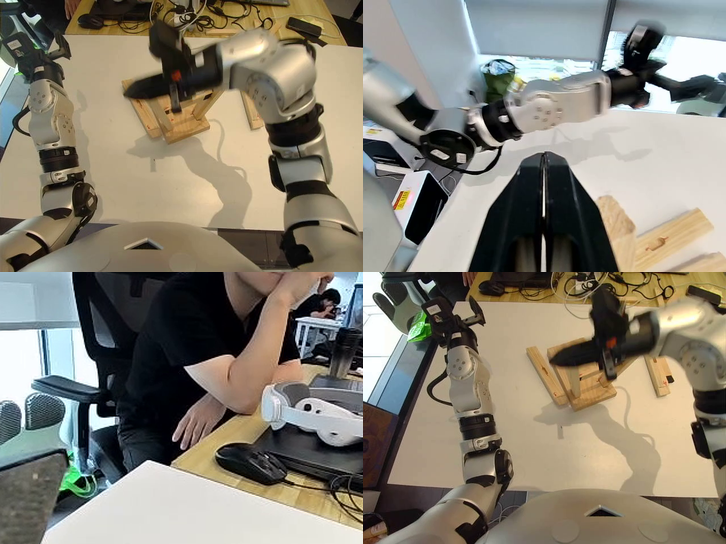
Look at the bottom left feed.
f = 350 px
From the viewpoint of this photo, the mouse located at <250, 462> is 48.1cm away.
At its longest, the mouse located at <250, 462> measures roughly 10.6cm.
